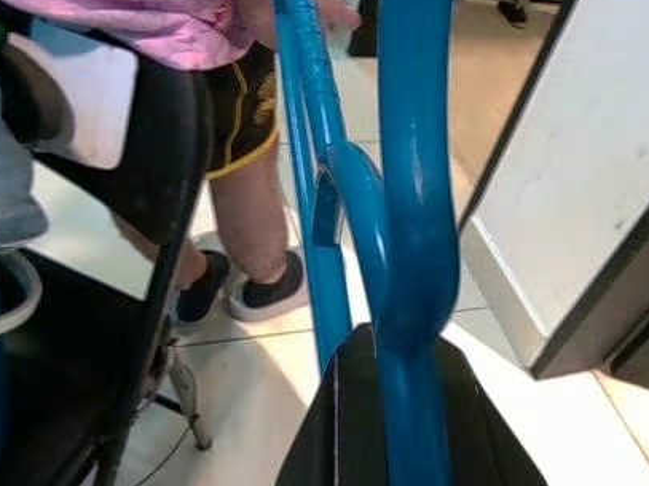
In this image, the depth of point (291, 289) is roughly 1242mm.
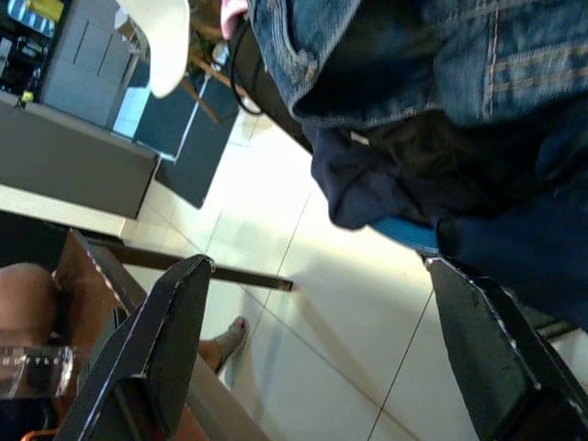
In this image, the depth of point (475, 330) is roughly 84mm.
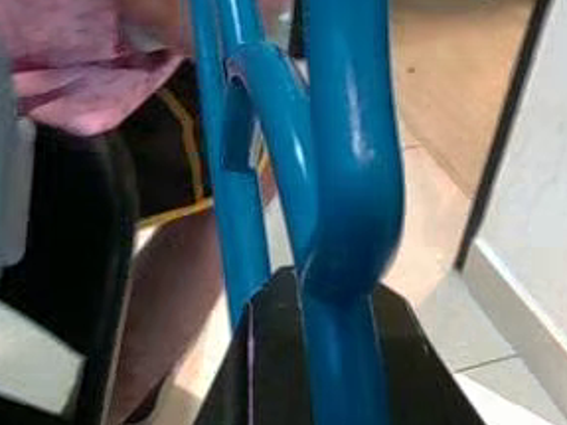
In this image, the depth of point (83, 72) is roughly 476mm.
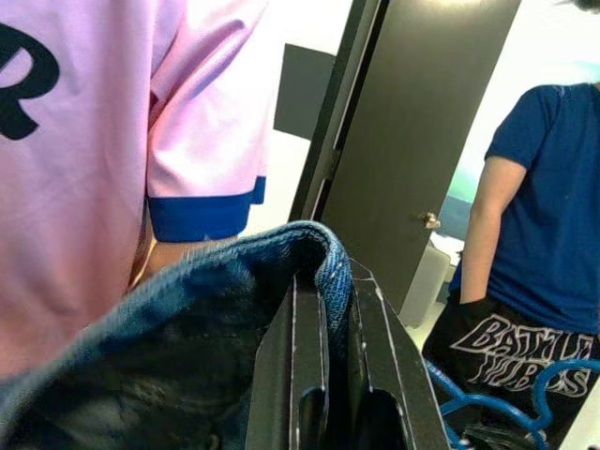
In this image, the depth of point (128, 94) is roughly 206mm.
